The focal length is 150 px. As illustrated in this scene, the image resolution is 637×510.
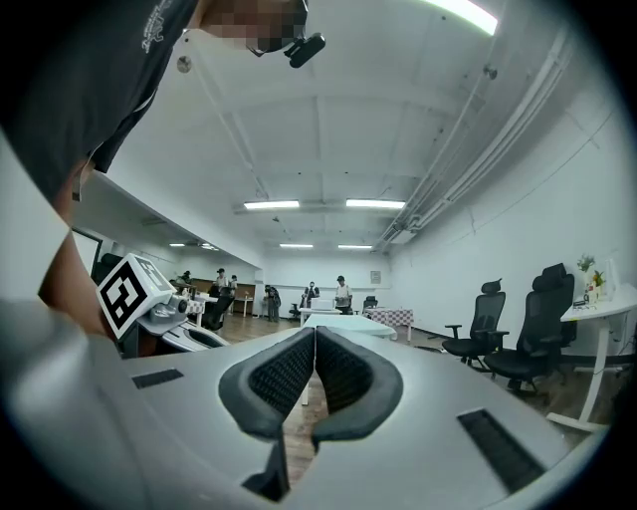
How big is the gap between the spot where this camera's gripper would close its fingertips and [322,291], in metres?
5.848

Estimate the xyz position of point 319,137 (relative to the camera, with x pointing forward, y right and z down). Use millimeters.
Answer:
(2330, 63, -2071)

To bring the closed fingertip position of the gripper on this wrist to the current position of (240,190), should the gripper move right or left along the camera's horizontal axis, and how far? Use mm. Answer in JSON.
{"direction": "left", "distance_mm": 2026}

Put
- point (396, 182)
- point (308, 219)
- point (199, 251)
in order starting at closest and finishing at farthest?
point (396, 182) < point (308, 219) < point (199, 251)

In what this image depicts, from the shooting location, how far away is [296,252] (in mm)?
6351

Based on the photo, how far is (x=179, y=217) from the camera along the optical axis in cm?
273.2

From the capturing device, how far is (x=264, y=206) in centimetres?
382.9

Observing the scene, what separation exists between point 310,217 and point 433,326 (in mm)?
4511

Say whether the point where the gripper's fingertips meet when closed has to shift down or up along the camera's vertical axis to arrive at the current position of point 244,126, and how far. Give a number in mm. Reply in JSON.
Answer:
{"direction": "up", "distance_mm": 2318}

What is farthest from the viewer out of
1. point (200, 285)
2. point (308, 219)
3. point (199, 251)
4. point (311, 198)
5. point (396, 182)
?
point (199, 251)

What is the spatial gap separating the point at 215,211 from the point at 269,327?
12.680 feet

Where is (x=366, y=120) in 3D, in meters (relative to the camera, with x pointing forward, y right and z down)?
(1.947, 0.833, -2.202)

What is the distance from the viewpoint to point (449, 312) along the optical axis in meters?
2.560

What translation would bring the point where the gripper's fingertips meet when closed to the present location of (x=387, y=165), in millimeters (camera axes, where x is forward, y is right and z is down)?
(2600, 1485, -1861)

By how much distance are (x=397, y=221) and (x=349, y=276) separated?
9.310 ft

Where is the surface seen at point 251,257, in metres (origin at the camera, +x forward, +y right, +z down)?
(5.593, -2.541, 0.183)

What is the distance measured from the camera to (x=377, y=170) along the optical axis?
285.7 centimetres

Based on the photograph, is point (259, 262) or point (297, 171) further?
point (259, 262)

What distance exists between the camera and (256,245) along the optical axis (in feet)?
19.285

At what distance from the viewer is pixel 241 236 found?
494.0 centimetres

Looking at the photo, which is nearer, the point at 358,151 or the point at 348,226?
the point at 358,151

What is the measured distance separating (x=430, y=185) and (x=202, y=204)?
17.937 feet

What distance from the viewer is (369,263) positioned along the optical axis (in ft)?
19.402

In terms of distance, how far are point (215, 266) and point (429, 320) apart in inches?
295.49

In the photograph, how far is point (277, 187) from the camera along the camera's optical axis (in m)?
3.526

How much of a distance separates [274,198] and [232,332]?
370.3 centimetres

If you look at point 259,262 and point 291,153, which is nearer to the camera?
point 291,153
